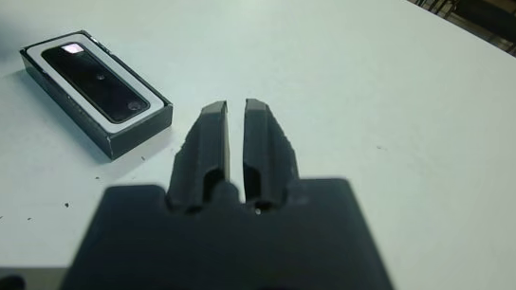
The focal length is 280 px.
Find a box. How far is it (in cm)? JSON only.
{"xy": [116, 137], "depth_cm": 16.5}
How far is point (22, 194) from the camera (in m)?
0.149
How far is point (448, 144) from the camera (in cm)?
25.7
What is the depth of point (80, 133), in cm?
18.3
